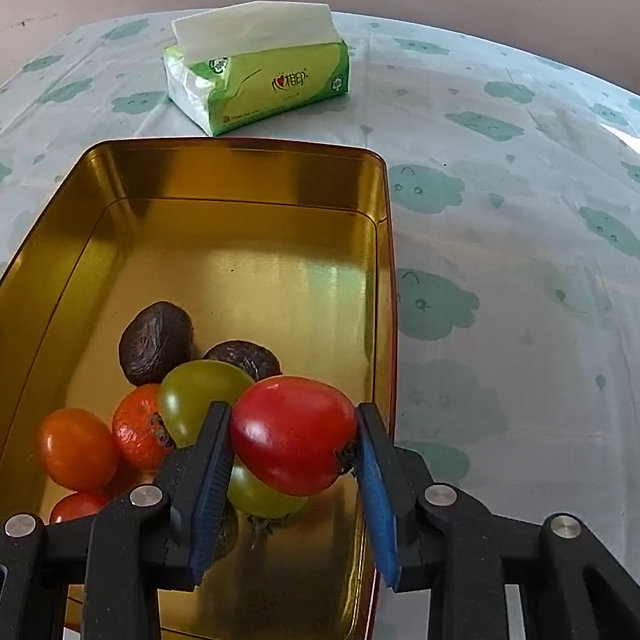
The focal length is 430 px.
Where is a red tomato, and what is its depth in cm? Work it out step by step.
Pixel: (291, 424)
Edges: (267, 485), (312, 380)
Span in the image = √((312 − 267)² + (485 − 380)²) = 114 px
Physical span ≈ 2.9 cm
Distance = focal length × physical span ÷ span in the image = 430 × 2.9 ÷ 114 = 10.9 cm
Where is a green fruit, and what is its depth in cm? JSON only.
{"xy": [198, 383], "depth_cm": 13.6}
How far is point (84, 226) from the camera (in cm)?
23.5
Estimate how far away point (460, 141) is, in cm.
30.8
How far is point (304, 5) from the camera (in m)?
0.283
